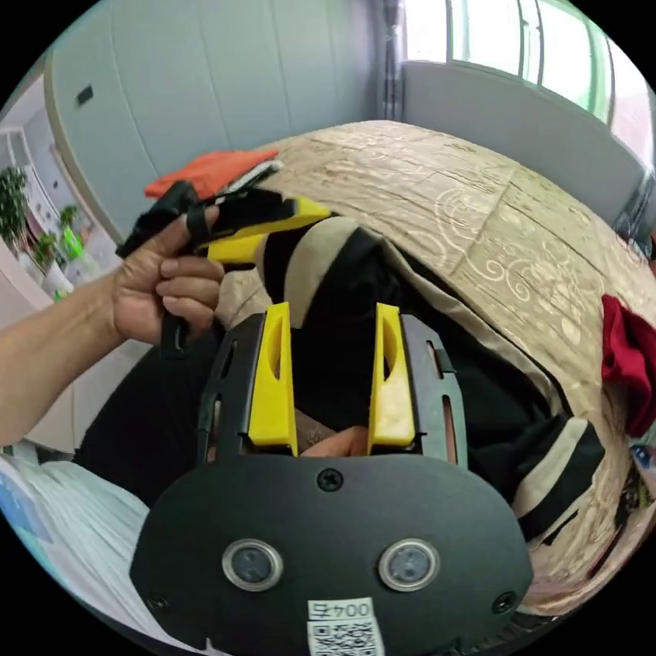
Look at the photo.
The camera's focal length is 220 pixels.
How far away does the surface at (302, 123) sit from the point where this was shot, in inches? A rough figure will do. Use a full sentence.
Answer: The surface at (302, 123) appears at a camera distance of 73 in.
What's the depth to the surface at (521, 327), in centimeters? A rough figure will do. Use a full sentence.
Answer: The camera is separated from the surface at (521, 327) by 42 cm.
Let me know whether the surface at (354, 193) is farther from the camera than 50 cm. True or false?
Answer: True.
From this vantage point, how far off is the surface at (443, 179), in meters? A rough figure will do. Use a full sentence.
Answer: In this image, the depth of the surface at (443, 179) is roughly 0.79 m.
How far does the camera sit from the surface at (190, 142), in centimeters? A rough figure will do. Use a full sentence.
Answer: The z-distance from the camera to the surface at (190, 142) is 134 cm.
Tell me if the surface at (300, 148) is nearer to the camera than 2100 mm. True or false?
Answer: True.
